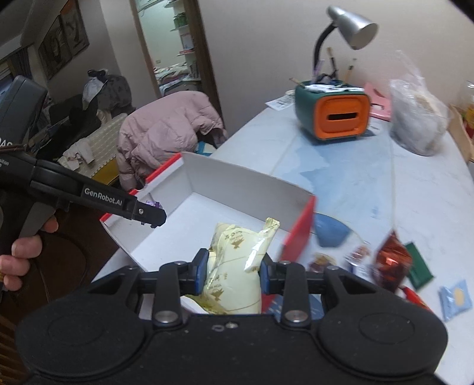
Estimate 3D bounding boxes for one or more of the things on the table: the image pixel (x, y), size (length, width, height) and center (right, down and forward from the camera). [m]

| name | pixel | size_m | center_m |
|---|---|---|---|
| brown foil snack packet | [393, 262] | [0.061, 0.056, 0.075] | [0.220, 0.110, 0.251] |

